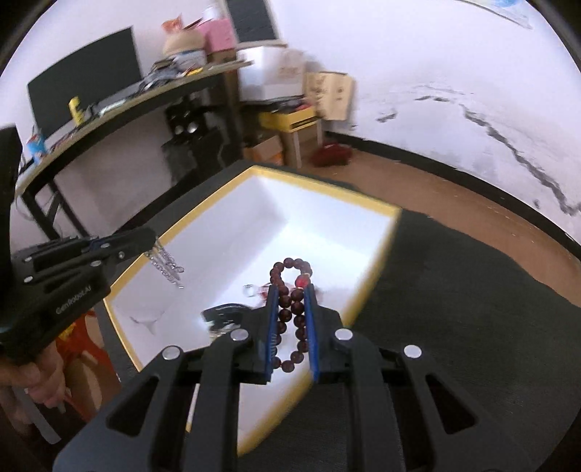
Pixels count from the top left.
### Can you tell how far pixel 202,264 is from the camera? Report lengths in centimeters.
I'd estimate 32.8 cm.

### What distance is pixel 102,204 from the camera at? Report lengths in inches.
About 36.2 in from the camera.

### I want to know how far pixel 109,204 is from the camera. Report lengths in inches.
Somewhere near 37.8 in.

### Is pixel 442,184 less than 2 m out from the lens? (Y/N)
Y

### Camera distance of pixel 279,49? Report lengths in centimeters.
Its depth is about 90.5 cm.

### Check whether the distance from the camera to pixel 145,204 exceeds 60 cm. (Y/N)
Y

